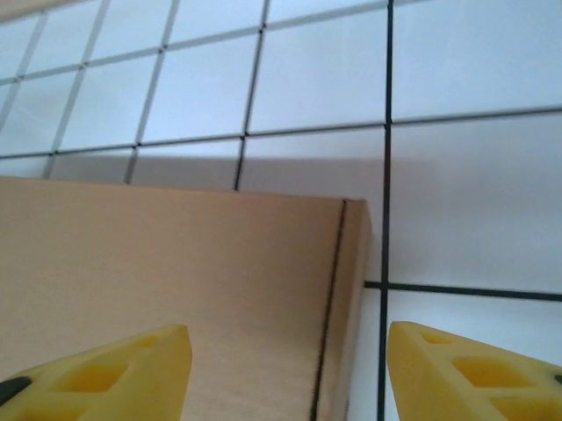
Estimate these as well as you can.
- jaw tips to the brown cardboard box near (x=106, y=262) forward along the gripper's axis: 9.0 centimeters
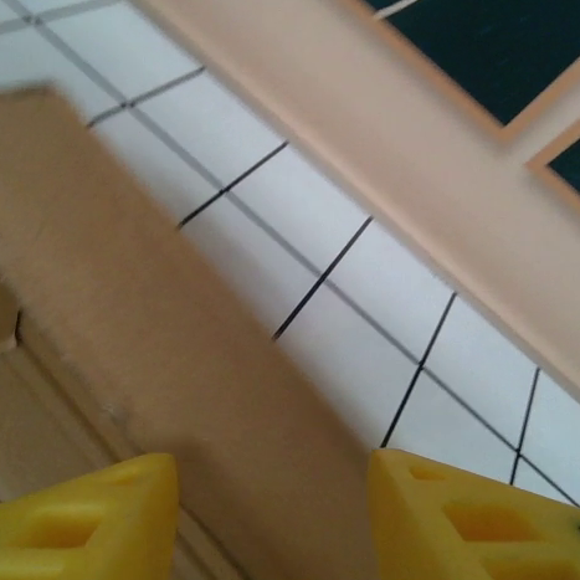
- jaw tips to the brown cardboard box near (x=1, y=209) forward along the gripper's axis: 3.7 centimeters
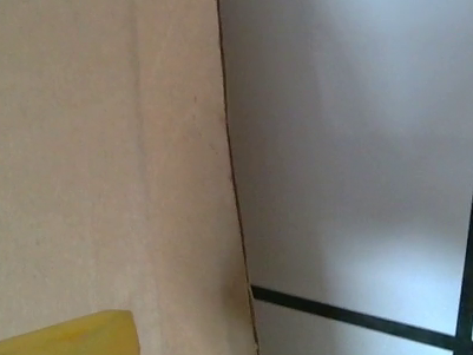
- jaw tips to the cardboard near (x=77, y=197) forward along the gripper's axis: 8.0 centimeters
